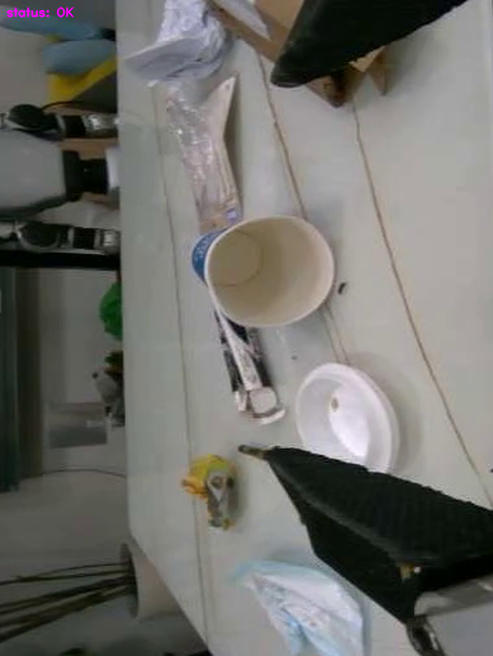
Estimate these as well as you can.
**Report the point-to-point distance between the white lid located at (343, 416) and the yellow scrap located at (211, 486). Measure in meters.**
0.192 metres.

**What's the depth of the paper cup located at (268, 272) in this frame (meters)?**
0.350 metres.

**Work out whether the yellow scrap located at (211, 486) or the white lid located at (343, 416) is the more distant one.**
The yellow scrap.

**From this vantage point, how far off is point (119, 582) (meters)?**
2.291 metres.

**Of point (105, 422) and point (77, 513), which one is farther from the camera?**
Point (77, 513).

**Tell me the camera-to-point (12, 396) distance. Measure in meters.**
2.264 metres.

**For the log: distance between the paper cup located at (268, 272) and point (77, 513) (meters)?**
2.497 metres.

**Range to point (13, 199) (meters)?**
0.970 metres.

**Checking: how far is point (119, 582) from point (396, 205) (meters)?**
2.545 metres.

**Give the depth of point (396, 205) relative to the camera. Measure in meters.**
0.290 metres.

